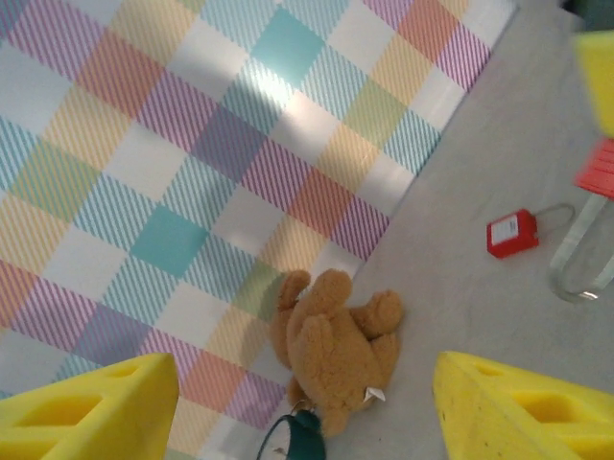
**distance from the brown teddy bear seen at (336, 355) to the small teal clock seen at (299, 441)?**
138mm

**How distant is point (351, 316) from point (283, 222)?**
198mm

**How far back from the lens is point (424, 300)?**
477mm

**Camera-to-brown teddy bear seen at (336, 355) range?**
430mm

